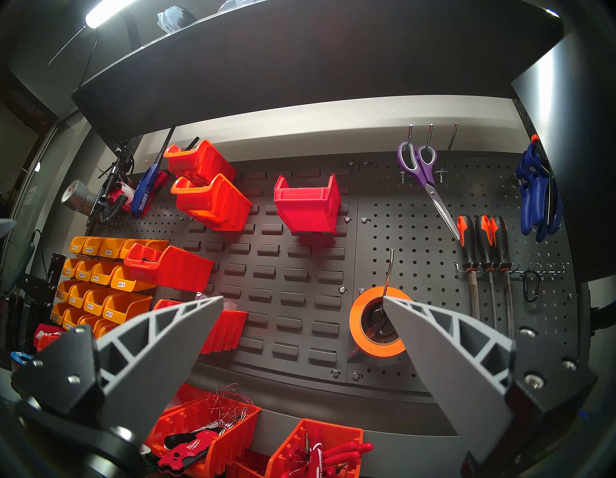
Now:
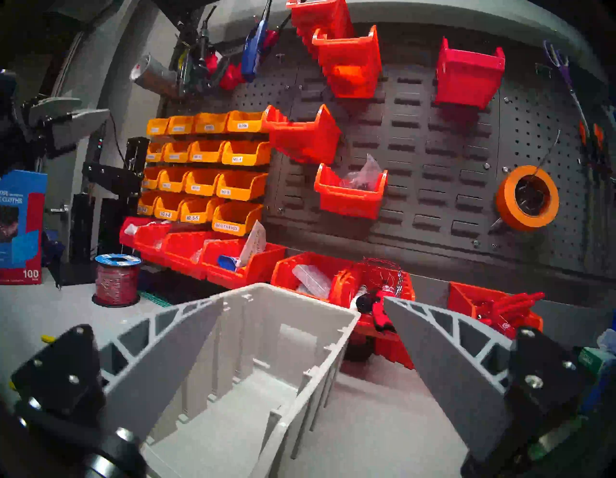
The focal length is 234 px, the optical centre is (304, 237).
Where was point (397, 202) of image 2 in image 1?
[259, 330]
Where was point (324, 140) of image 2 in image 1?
[179, 274]
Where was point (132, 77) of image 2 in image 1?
[63, 199]
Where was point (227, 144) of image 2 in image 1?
[119, 269]
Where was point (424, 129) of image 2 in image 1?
[284, 256]
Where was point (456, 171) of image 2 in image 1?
[312, 297]
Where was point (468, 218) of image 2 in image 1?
[325, 346]
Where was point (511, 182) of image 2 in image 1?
[357, 308]
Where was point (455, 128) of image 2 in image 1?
[311, 254]
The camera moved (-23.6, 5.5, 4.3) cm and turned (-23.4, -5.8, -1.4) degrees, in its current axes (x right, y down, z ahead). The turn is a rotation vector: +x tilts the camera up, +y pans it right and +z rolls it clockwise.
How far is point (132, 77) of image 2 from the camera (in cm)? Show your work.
In image 1: (63, 199)
Lens distortion: too large to triangulate
Depth by eye ≈ 53.9 cm
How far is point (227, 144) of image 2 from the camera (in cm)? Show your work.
In image 1: (119, 269)
Lens distortion: too large to triangulate
Depth by eye ≈ 52.1 cm
